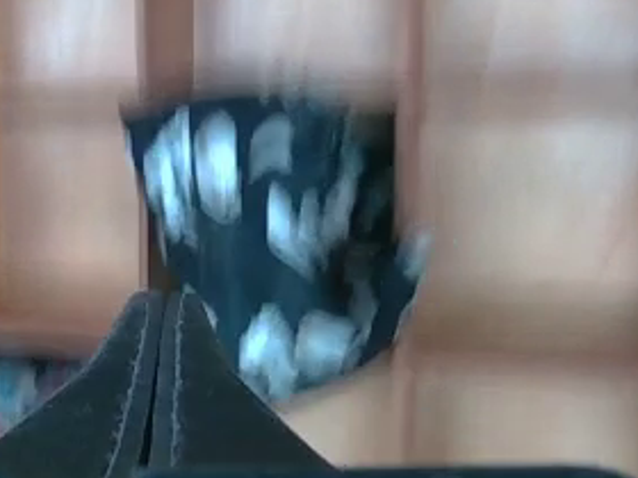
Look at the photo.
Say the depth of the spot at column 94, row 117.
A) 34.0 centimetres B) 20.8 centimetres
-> A
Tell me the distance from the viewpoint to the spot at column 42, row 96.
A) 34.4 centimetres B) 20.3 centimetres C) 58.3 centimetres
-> A
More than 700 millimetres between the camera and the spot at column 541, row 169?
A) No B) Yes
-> A
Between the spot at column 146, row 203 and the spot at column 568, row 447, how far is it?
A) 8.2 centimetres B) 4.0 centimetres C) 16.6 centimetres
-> C
